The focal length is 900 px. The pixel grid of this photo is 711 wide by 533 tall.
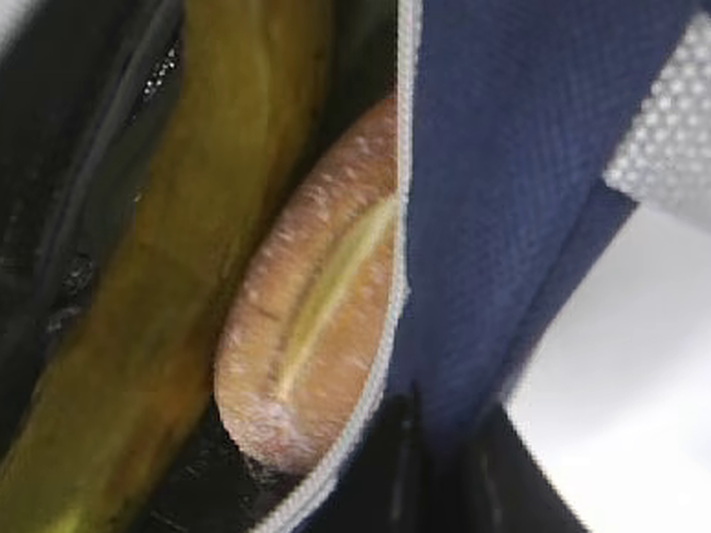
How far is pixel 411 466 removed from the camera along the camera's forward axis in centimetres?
9.7

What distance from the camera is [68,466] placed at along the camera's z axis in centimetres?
20.4

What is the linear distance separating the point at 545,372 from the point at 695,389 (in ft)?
0.165

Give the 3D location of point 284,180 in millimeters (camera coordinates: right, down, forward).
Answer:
(-16, -19, 204)

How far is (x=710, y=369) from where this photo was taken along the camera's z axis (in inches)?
11.06

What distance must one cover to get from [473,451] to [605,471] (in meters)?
0.213

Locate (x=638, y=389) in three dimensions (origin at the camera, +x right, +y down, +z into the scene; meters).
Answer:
(0.094, 0.041, 0.291)

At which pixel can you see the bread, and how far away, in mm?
(306, 314), 185 mm

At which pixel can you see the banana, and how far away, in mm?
(169, 251), 205 mm

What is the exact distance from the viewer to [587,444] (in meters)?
0.298

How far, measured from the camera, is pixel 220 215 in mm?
203

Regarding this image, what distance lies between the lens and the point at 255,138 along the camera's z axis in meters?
0.202

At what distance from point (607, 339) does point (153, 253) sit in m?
0.160

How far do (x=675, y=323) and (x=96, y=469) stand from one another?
18.2 cm

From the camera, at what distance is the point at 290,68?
0.205 m

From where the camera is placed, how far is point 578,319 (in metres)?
0.301
